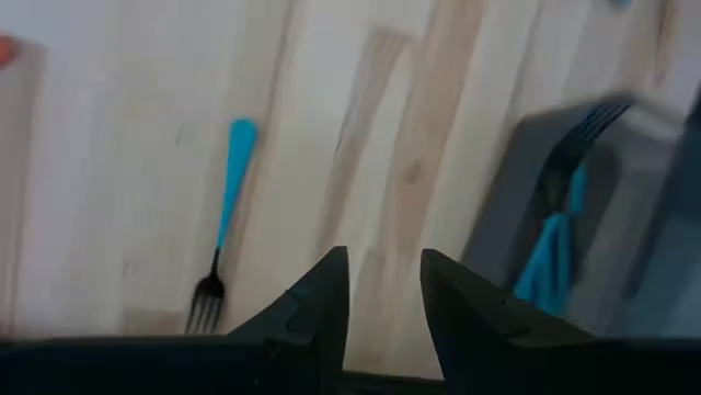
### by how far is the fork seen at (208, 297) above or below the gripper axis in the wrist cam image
Down: 4.3in.

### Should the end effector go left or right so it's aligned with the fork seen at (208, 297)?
Left.

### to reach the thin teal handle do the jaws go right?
No.

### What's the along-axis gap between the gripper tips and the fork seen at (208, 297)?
5.3in.

